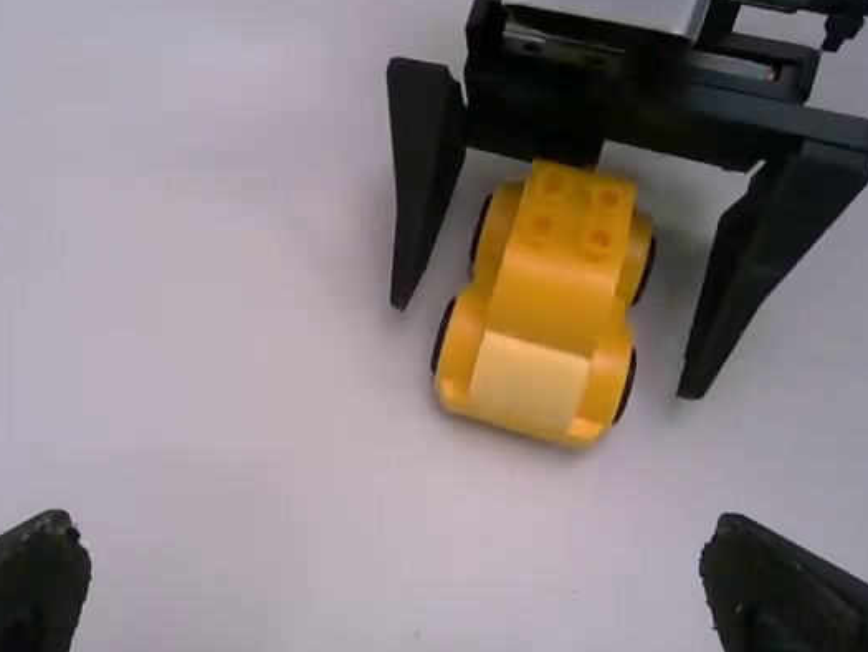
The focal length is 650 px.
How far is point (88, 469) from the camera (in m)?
0.213
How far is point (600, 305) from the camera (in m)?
0.182
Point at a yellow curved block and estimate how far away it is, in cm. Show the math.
Position in the image: (536, 351)
Endpoints: (520, 432), (579, 170)
Apparent span = √((579 − 520)² + (432 − 170)²) = 269 px
Physical span ≈ 8.2 cm
Distance from the camera = focal length × physical span / apparent span = 650 × 8.2 / 269 = 19.8 cm
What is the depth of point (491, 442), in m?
0.214
